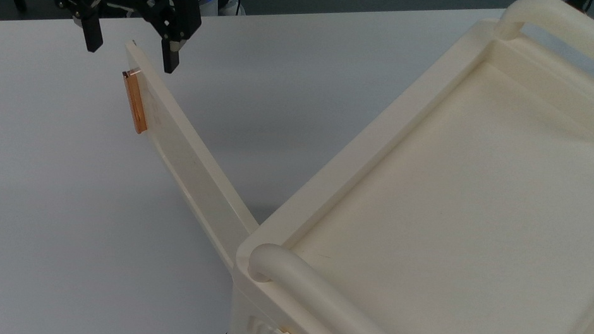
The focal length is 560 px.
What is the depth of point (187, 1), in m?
0.52
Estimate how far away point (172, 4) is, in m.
0.52
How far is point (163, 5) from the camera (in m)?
0.54
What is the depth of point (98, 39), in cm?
60.7
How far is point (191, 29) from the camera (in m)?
0.54
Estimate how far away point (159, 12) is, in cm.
53.5
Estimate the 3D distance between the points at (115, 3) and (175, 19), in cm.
6.5
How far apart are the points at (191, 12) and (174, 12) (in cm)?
2.3
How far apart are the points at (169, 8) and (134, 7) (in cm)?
3.6
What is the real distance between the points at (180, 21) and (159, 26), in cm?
2.6
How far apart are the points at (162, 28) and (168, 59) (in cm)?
3.6
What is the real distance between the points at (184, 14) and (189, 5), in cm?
1.2
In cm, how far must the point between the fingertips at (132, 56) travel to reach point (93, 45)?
4.4
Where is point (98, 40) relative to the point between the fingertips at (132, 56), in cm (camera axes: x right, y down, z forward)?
-3.8, -2.0, 0.9
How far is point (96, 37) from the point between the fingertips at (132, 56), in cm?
4.5
